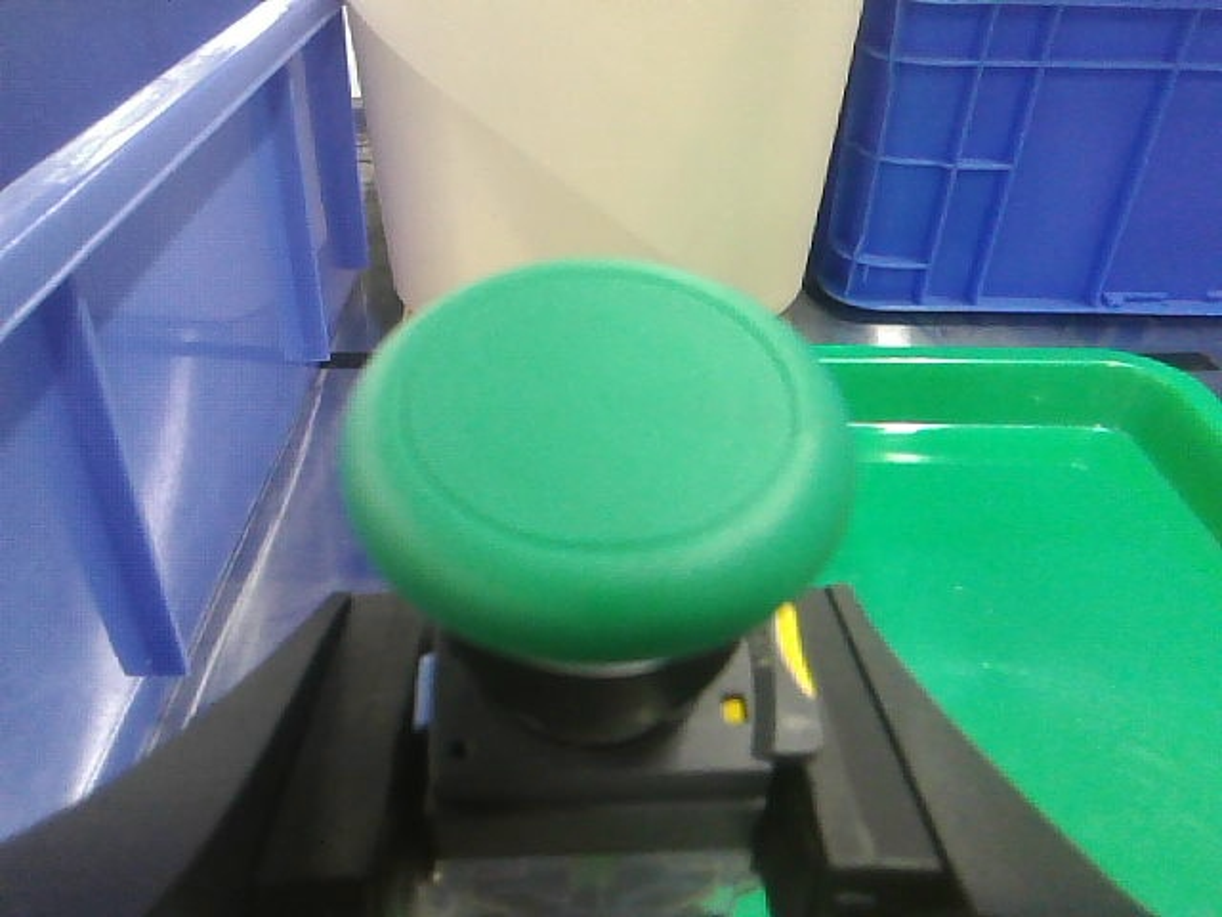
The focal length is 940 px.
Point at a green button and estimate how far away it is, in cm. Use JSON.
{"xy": [596, 488], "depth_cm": 7.0}
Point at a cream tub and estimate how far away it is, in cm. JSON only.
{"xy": [611, 134], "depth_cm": 43.4}
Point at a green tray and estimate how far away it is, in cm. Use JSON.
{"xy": [1070, 633], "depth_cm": 33.0}
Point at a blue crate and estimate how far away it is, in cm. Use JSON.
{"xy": [174, 383], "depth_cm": 30.3}
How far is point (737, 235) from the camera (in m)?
0.47
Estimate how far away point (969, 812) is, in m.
0.08
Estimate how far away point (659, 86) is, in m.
0.42
